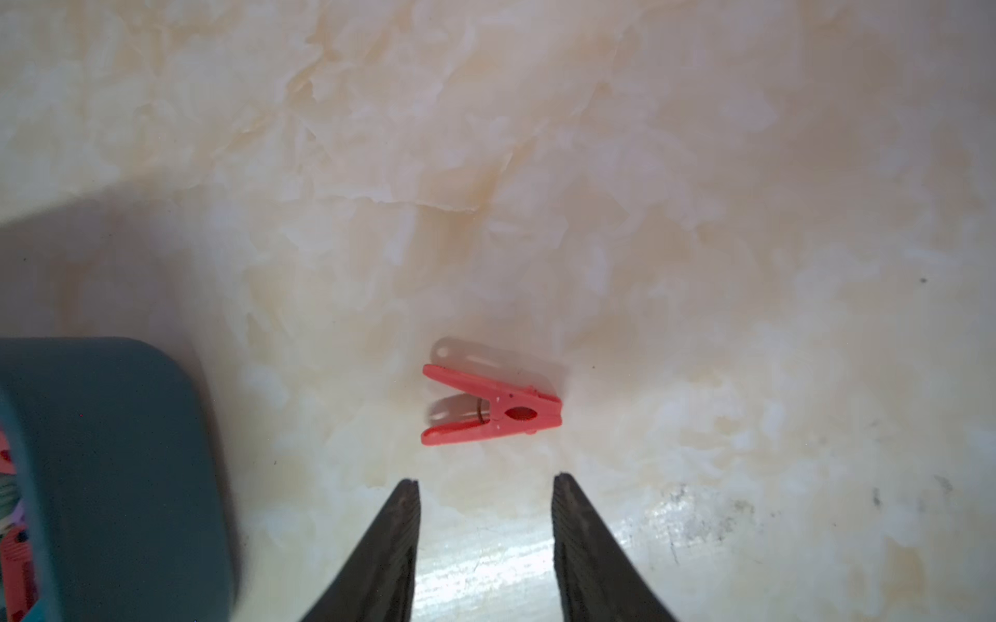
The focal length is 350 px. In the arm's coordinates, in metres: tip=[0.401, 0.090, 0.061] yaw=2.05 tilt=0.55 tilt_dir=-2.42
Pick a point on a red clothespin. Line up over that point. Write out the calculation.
Red clothespin: pixel (496, 412)
Spot straight below the gripper: (507, 440)
Error right in the picture ≈ -0.003 m
Error up in the picture ≈ 0.013 m
Picture right, in the arm's axes = (cos(yaw), sin(yaw)) = (cos(2.05), sin(2.05)) = (-0.461, 0.887)
Picture up, in the arm's axes = (-sin(yaw), cos(yaw)) = (-0.887, -0.461)
Move = error right × picture right + error up × picture up = -0.003 × (-0.461, 0.887) + 0.013 × (-0.887, -0.461) = (-0.010, -0.009) m
Target = tip + move = (0.401, 0.090) + (-0.010, -0.009) = (0.391, 0.081) m
Length of the move = √((-0.010)² + (-0.009)²) = 0.013 m
Lined up to begin with (within 0.02 m)? 0.013 < 0.02, so yes
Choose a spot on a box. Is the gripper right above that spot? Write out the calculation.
Box: pixel (108, 431)
Spot straight below the gripper: (507, 440)
Error right in the picture ≈ -0.129 m
Error up in the picture ≈ 0.012 m
Picture right, in the arm's axes = (cos(yaw), sin(yaw)) = (cos(2.05), sin(2.05)) = (-0.461, 0.887)
Picture up, in the arm's axes = (-sin(yaw), cos(yaw)) = (-0.887, -0.461)
Move = error right × picture right + error up × picture up = -0.129 × (-0.461, 0.887) + 0.012 × (-0.887, -0.461) = (0.049, -0.120) m
Target = tip + move = (0.401, 0.090) + (0.049, -0.120) = (0.450, -0.030) m
Length of the move = √(0.049² + (-0.120)²) = 0.130 m
Lined up (within 0.02 m)? 0.130 ≥ 0.02, so no
